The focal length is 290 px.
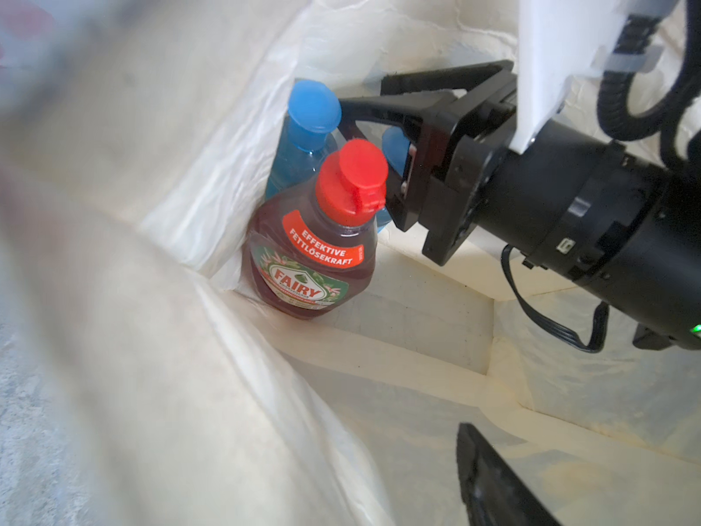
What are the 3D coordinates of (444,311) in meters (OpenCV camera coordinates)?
(0.115, 0.056, 0.351)

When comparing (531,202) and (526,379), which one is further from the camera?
(526,379)

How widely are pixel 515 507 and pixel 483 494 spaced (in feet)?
0.044

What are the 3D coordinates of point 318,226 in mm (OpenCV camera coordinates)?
(-15, -16, 140)

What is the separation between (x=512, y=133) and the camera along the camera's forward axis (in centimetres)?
12.0

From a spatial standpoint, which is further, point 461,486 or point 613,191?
point 613,191

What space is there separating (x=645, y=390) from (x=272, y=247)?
284 millimetres

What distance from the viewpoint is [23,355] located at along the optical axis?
0.752 ft

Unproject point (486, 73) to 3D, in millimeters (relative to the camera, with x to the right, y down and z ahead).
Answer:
(74, -96, 156)

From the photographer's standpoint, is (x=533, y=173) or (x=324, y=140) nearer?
(x=533, y=173)

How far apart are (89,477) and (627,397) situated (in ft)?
1.328

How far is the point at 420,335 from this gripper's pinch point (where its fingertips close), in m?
0.250

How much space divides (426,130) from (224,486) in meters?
0.141

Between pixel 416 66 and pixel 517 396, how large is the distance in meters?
0.309

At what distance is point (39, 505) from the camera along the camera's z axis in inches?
8.22

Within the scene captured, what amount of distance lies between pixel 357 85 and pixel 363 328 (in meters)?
0.211

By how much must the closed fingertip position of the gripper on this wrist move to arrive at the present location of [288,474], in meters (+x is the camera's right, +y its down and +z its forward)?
(-0.026, 0.013, 0.002)

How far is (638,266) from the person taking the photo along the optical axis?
115mm

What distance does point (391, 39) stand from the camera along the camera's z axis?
0.505 feet

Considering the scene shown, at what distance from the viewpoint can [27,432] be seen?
0.218m

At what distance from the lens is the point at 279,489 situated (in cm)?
9.2

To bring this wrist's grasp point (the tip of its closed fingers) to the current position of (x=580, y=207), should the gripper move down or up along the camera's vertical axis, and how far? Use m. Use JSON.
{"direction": "up", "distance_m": 0.074}

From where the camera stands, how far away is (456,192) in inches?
5.15

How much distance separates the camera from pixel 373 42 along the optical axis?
15.4cm

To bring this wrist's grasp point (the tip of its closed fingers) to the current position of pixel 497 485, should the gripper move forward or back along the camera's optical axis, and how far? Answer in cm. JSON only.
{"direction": "back", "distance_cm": 3.1}

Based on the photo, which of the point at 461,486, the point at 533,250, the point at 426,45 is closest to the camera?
the point at 461,486

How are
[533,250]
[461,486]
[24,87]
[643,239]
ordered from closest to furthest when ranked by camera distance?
[461,486] < [643,239] < [533,250] < [24,87]
